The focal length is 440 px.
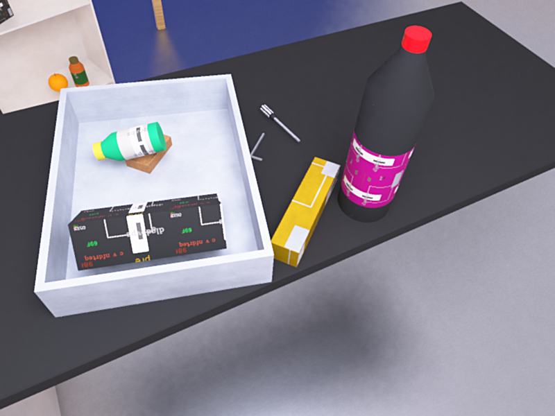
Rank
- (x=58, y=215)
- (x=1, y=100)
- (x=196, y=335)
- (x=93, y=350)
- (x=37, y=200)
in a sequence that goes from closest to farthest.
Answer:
1. (x=93, y=350)
2. (x=58, y=215)
3. (x=37, y=200)
4. (x=196, y=335)
5. (x=1, y=100)

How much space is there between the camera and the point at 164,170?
2.532ft

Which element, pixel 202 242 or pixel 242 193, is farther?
pixel 242 193

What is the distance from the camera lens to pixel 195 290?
2.053ft

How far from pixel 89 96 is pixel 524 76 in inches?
36.24

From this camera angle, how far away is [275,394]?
1.284 metres

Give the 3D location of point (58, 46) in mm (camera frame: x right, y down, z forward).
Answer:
(-792, -584, 1608)

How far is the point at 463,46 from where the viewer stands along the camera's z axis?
1.064 metres

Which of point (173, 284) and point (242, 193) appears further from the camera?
point (242, 193)

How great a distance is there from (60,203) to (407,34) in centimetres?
53.0

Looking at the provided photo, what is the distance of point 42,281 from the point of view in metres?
0.553

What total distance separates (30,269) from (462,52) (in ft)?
3.282

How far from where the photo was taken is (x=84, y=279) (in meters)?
0.559

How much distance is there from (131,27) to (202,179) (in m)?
1.998

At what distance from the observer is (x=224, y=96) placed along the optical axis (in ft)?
2.801

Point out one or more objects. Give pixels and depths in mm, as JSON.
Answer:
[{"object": "bottle", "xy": [387, 129], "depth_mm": 570}, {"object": "screwdriver", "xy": [273, 117], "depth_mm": 859}, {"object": "box", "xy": [304, 212], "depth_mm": 682}]

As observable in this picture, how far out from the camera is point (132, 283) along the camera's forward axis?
0.576 metres

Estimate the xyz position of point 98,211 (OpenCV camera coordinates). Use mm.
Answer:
(-256, 4, 634)
